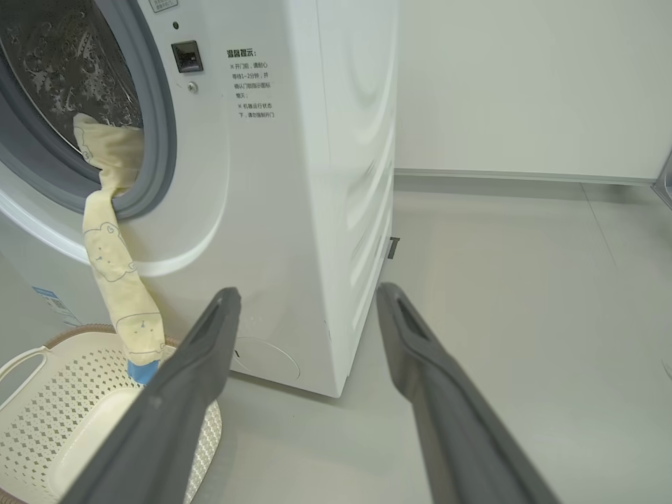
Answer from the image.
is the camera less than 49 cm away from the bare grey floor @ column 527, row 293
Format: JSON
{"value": false}
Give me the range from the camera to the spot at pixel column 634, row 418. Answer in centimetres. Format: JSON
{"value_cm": 48.6}
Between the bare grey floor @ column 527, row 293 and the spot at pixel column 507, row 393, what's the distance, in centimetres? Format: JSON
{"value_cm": 21.9}
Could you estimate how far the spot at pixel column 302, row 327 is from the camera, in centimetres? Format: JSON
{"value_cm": 41.3}
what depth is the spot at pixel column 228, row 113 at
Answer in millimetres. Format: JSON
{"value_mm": 259}
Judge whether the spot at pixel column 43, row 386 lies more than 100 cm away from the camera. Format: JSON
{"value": false}
